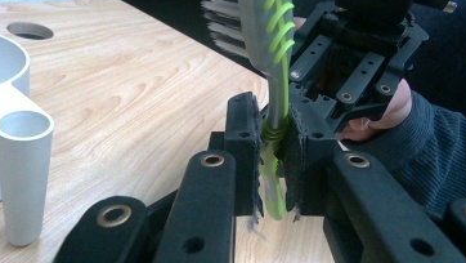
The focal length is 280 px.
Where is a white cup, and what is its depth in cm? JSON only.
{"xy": [12, 125], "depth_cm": 13.3}
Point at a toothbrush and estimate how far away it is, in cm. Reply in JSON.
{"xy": [249, 5], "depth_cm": 6.8}
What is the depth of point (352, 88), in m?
0.139
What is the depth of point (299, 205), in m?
0.083
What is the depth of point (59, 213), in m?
0.199
